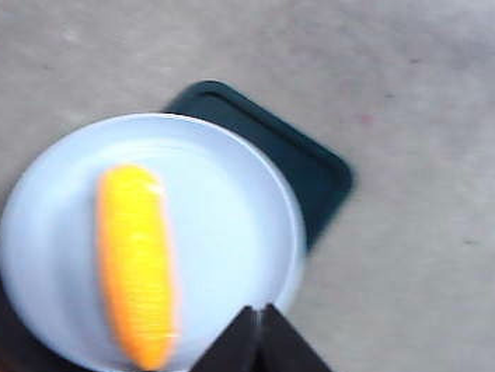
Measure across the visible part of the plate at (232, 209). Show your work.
True size ≈ 20.3 cm
Edges: (22, 318), (271, 164)
Size in the image = √((271 − 22)² + (318 − 164)²) = 293 px
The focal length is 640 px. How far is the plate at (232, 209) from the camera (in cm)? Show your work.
Distance = focal length × true size / size in the image = 640 × 20.3 / 293 = 44.3 cm
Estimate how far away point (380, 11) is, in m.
0.635
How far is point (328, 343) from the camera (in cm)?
44.4
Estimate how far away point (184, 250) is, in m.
0.468
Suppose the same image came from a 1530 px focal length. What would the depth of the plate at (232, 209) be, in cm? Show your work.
Distance = focal length × true size / size in the image = 1530 × 20.3 / 293 = 106.0 cm
